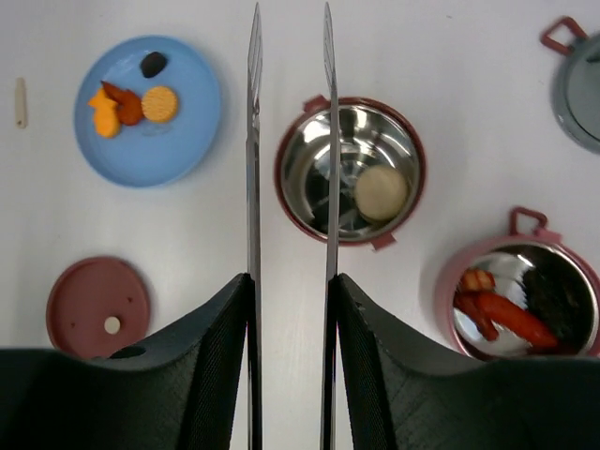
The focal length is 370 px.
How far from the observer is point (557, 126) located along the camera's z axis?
413 mm

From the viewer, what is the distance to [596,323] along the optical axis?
34.2 cm

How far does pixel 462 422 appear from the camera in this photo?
42 mm

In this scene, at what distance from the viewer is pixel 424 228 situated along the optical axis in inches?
16.72

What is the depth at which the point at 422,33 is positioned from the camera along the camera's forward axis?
442 millimetres

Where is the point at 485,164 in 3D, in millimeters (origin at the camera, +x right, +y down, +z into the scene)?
(213, -73, 421)

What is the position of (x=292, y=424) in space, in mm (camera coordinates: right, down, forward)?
(-8, 230, 429)

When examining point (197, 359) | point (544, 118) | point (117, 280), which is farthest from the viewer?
point (117, 280)

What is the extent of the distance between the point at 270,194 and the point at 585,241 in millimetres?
359

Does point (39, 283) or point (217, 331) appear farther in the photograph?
point (39, 283)

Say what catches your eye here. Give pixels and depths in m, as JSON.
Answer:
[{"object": "light-blue plate", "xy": [187, 131], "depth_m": 0.470}]

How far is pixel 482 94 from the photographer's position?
42.7cm

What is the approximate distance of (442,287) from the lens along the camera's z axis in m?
0.387

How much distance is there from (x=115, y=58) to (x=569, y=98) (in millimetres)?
552

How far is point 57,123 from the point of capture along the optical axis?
0.502 meters

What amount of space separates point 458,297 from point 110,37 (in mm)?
561

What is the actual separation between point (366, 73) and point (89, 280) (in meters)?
0.438

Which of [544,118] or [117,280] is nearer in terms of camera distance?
[544,118]
